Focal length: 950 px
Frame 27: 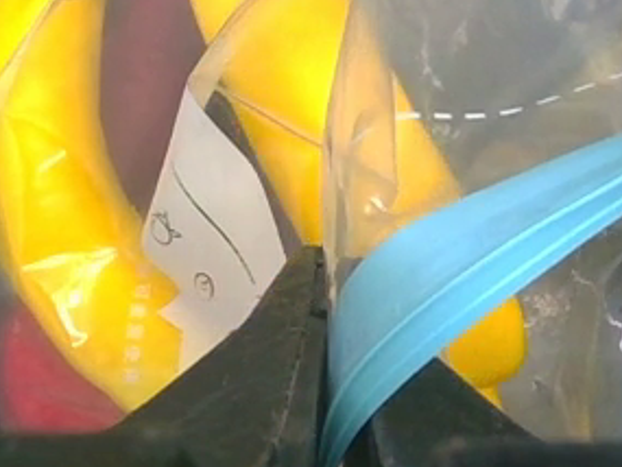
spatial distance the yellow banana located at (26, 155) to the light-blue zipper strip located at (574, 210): 147 mm.
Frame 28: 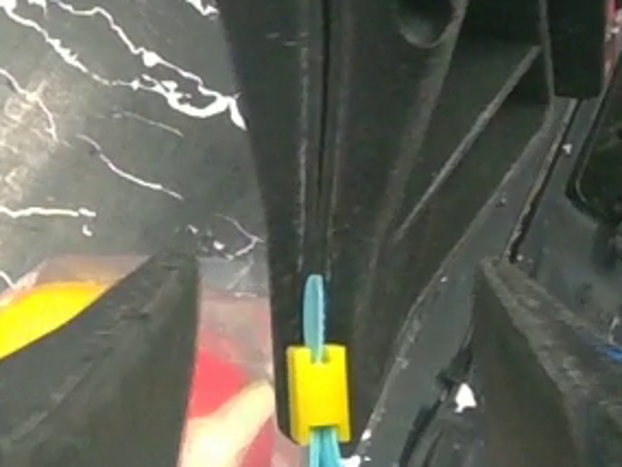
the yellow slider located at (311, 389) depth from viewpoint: 150 mm.
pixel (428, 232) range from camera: 174 mm.
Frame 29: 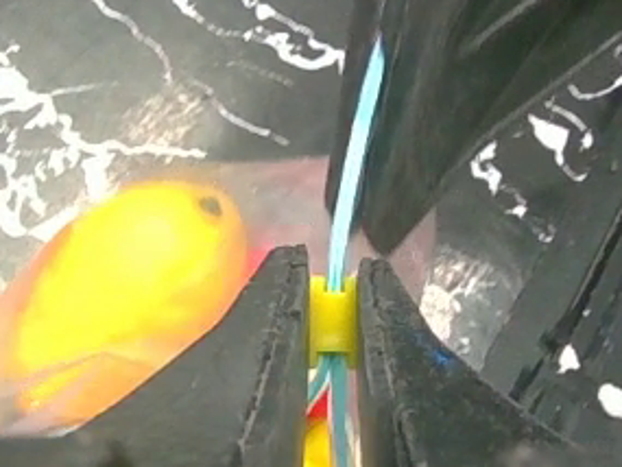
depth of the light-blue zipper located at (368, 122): 156 mm.
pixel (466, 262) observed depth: 440 mm.
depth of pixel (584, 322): 448 mm.
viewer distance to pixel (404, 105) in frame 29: 155 mm.
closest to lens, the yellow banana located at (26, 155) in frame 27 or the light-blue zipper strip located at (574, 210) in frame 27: The light-blue zipper strip.
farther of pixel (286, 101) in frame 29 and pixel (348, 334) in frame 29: Pixel (286, 101) in frame 29.
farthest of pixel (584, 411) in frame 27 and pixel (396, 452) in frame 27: Pixel (584, 411) in frame 27.
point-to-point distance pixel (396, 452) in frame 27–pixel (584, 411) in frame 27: 285 mm.
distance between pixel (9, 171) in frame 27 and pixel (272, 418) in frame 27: 152 mm.
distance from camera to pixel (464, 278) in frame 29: 437 mm.
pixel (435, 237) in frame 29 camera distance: 439 mm.
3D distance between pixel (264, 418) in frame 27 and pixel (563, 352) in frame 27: 274 mm.
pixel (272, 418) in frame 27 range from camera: 84 mm.
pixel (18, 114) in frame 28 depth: 411 mm.
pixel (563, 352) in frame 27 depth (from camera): 340 mm.
